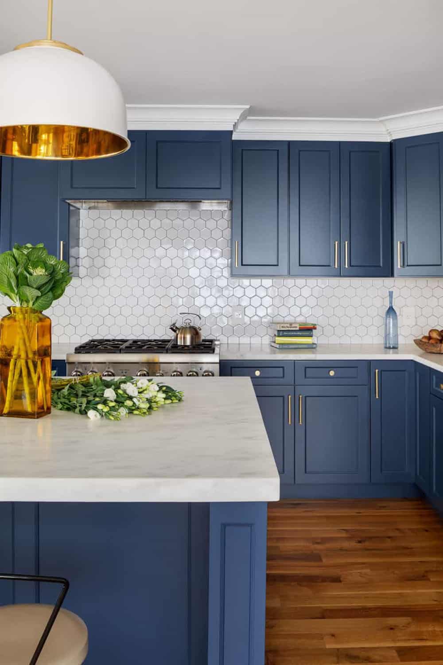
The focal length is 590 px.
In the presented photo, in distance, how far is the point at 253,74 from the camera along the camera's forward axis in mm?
3215

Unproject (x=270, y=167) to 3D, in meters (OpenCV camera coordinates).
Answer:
(0.34, -1.13, 4.00)

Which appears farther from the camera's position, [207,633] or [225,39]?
[225,39]

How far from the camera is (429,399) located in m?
3.55

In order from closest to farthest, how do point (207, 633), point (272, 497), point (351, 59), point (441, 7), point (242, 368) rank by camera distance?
1. point (272, 497)
2. point (207, 633)
3. point (441, 7)
4. point (351, 59)
5. point (242, 368)

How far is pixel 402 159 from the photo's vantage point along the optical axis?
3.96 m

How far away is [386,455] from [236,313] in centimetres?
144

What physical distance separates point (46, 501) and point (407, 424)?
312 cm

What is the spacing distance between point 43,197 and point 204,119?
118 cm

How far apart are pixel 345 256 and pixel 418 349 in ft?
2.78

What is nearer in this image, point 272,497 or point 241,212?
point 272,497

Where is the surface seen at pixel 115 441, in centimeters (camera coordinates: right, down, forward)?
(-27, 27, 147)

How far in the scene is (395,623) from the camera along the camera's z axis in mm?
2357

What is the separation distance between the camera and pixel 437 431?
3422mm

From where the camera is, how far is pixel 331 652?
7.14 ft

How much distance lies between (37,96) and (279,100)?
266 cm

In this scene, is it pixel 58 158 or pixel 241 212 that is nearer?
pixel 58 158

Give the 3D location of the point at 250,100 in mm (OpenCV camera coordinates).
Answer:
(179, -1431, 3623)

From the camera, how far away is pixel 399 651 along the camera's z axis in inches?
85.5

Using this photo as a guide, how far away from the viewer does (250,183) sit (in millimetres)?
3998

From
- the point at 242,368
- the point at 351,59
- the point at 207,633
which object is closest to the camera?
the point at 207,633

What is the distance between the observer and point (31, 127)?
1672 mm

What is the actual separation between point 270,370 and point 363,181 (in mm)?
1464
